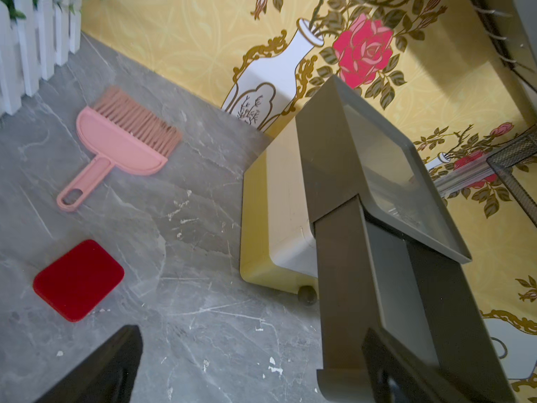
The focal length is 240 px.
<question>Determine whether the pink brush is within 20 cm of the end-effector fingertips.</question>
<answer>no</answer>
